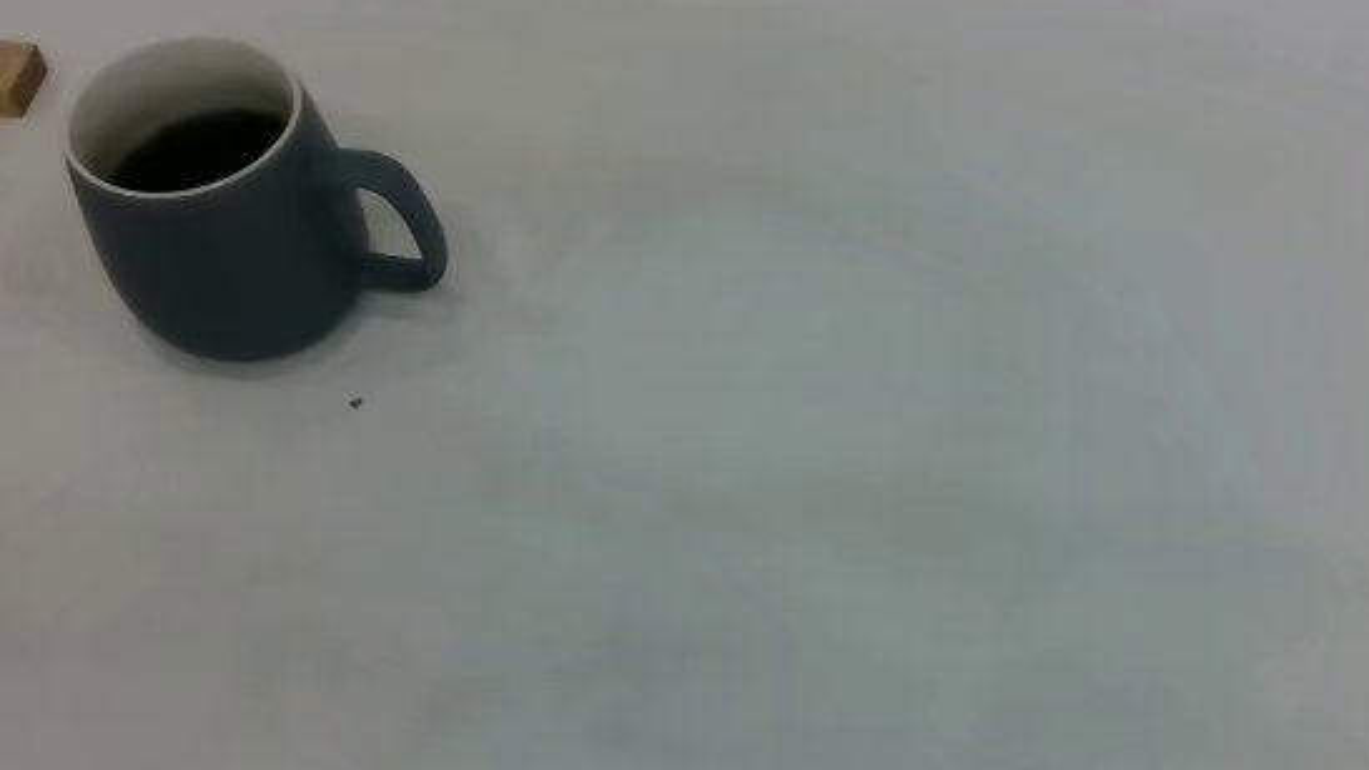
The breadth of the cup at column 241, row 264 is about 3.7 in.
